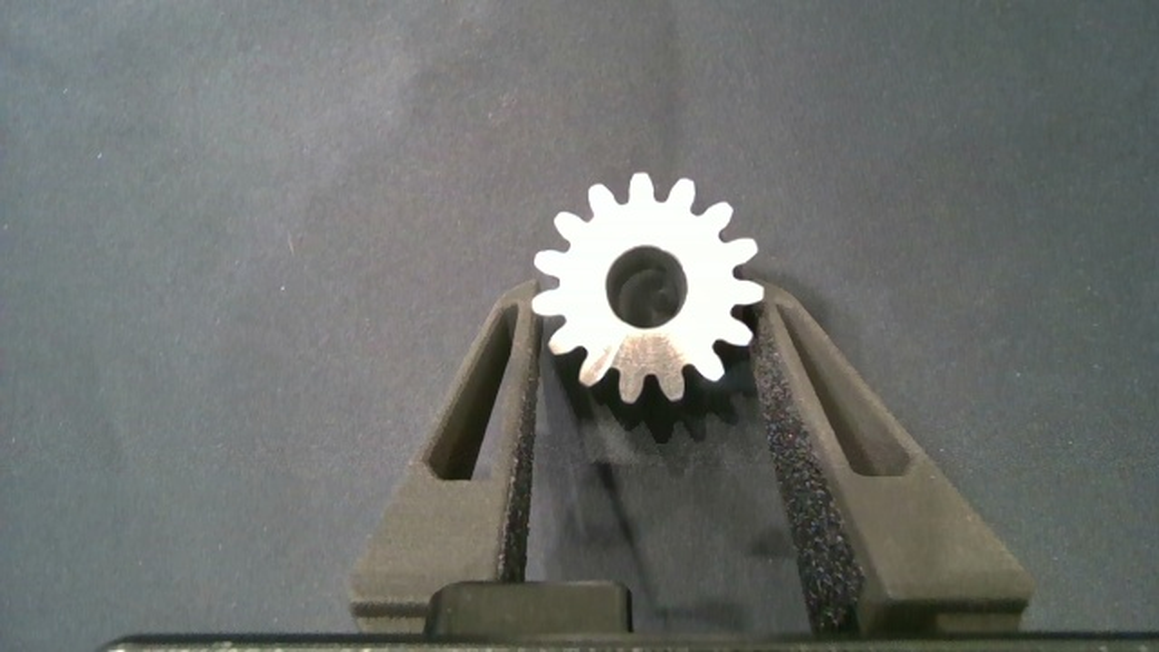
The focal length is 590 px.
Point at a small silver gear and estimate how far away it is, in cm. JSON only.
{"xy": [649, 256], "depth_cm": 11.3}
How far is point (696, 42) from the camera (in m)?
0.132
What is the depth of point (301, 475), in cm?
13.7
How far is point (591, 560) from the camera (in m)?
0.131
